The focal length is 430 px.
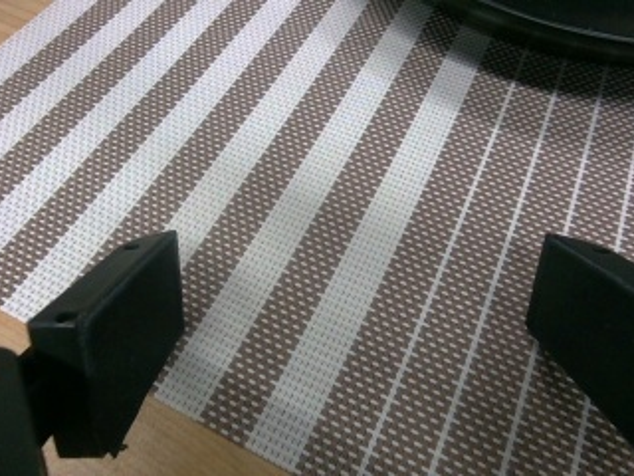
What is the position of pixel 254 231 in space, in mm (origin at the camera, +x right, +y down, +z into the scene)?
(-16, -2, 113)

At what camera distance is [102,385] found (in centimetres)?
6.2

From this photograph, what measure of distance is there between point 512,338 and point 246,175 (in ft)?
0.260

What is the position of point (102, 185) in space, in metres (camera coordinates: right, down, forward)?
(-0.060, -0.015, 0.120)

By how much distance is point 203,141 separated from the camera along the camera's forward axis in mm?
126

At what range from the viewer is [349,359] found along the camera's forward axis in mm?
97

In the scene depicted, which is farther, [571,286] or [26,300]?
[26,300]

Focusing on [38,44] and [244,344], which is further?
[38,44]

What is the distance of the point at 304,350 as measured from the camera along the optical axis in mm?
98

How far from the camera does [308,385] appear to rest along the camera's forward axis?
0.310 ft

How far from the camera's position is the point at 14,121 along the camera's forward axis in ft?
0.429

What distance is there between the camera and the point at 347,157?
123 mm

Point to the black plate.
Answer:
(607,24)

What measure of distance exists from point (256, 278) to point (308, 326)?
1.8cm

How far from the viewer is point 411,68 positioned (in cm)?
14.0

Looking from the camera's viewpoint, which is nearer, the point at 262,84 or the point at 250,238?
the point at 250,238

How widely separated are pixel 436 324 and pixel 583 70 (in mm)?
102

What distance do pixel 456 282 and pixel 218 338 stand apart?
0.192 feet
